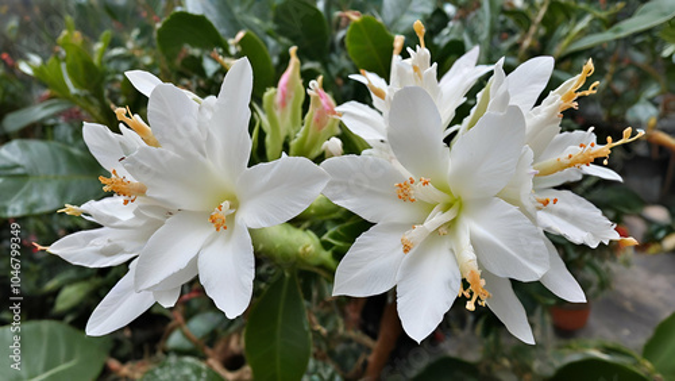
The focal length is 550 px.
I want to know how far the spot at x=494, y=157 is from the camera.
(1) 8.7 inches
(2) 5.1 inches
1

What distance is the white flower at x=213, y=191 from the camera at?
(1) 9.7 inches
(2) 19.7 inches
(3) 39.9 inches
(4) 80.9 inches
1

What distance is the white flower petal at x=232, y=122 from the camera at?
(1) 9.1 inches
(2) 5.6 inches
1

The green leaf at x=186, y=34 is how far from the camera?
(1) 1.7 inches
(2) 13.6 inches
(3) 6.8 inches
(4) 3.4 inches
2

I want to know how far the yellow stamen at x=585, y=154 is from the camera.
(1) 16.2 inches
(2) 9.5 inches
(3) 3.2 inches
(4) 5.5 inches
2

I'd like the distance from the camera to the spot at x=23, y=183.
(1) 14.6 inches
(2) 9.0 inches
1

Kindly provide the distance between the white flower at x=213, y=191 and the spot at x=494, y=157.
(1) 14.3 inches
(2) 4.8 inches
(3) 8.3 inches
2

